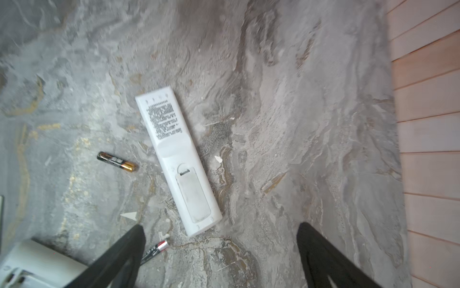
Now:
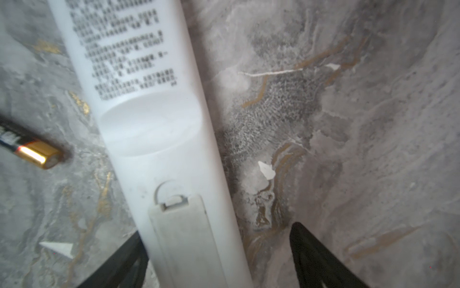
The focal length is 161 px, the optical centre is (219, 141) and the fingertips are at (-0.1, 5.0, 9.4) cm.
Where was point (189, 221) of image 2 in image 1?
[190, 177]
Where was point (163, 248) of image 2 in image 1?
[181, 190]
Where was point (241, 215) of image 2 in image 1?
[212, 180]
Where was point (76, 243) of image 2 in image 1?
[138, 211]
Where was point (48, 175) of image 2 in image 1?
[128, 177]
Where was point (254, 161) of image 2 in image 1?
[213, 156]
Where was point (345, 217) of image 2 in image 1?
[255, 173]
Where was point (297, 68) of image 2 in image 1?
[220, 120]
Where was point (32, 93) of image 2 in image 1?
[124, 144]
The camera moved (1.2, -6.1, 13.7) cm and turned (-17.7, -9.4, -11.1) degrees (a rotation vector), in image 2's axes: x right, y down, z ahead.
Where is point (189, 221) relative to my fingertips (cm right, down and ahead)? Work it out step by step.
Match in image 1: (190, 177)
Lens distortion: small
With the camera's turn undone = (190, 177) rotated by (17.7, 9.4, 11.1) degrees = (216, 123)
Disparity in y = 123 - 221 = -98 px
Pixels from centre = 123 - 141 = -18 px
Depth = (focal length * move down - pixels from centre * move ahead) / disparity = (161 * (-6.1) - (-18) * 13.7) / (-98) = (-982.1 - (-246.6)) / (-98) = -735.5 / (-98) = 7.5 cm
Right of the camera ≈ -1.4 cm
Down from the camera ≈ 3.5 cm
From the fingertips = (right, down, depth) - fingertips = (-1.4, 3.5, 7.5) - (-0.1, 5.0, 9.4) = (-1.3, -1.5, -1.9) cm
Would the fingertips close on that exact spot? no
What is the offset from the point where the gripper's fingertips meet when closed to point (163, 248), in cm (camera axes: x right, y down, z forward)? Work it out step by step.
Match in image 1: (181, 190)
Lens distortion: small
With the camera's turn undone = (181, 190) rotated by (17.7, 9.4, 11.1) degrees = (206, 133)
Disparity in y = 133 - 248 = -115 px
Pixels from centre = 133 - 141 = -8 px
Depth = (focal length * move down - pixels from centre * move ahead) / disparity = (161 * (-6.1) - (-8) * 13.7) / (-115) = (-982.1 - (-109.6)) / (-115) = -872.5 / (-115) = 7.6 cm
Right of the camera ≈ -2.7 cm
Down from the camera ≈ 4.7 cm
From the fingertips = (right, down, depth) - fingertips = (-2.7, 4.7, 7.6) - (-0.1, 5.0, 9.4) = (-2.6, -0.3, -1.8) cm
Would the fingertips close on that exact spot? maybe
